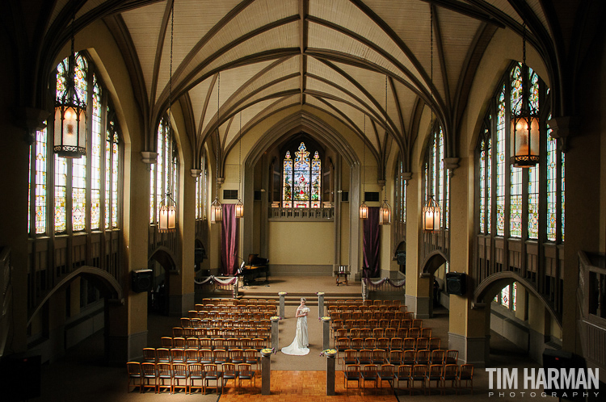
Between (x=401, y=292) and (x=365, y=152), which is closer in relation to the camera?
(x=401, y=292)

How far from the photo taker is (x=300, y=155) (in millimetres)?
29641

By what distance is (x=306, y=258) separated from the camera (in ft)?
94.7

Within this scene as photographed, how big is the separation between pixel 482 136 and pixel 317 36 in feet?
21.2

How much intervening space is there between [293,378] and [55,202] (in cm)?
760

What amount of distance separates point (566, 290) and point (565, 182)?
1998mm

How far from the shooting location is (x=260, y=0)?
11906 millimetres

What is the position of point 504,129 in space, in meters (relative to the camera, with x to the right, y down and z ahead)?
(5.39, -1.91, 11.43)

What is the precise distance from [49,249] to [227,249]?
53.0ft

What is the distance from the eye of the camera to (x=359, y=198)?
2619 centimetres

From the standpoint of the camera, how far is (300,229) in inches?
1138

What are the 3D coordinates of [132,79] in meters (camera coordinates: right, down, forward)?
(-5.13, -3.65, 12.84)

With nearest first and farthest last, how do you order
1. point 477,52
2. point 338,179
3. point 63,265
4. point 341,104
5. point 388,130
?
point 63,265, point 477,52, point 388,130, point 341,104, point 338,179

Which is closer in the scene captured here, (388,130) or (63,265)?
(63,265)

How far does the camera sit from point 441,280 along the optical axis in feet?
73.4

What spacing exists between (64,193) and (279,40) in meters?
8.79

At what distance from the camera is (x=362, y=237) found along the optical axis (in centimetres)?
2614

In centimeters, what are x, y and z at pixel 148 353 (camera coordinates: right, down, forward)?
(-434, 429, 1199)

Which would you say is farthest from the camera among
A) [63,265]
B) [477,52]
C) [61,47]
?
[477,52]

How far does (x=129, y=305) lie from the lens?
502 inches

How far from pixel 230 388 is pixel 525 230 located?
27.9 ft

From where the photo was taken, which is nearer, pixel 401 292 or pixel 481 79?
pixel 481 79

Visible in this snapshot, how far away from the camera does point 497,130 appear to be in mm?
12023
